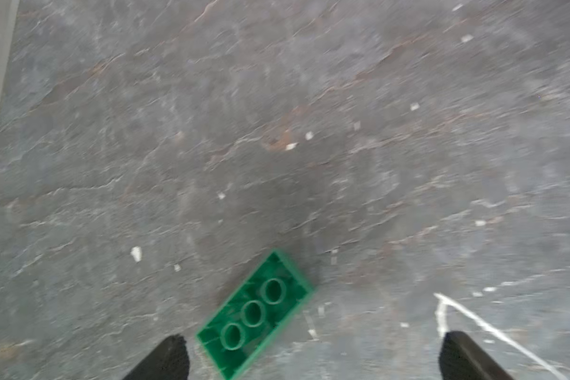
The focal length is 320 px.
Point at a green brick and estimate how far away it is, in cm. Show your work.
Position in the image: (259, 308)
Edge pixels: (231, 295), (275, 335)
Apparent span = √((275 - 231)² + (335 - 295)²) = 59 px
Real span ≈ 3.3 cm
Distance from the camera = focal length · real span / apparent span = 320 · 3.3 / 59 = 17.9 cm
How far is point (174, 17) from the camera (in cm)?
27.2
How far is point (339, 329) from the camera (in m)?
0.187
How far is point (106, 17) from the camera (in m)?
0.288
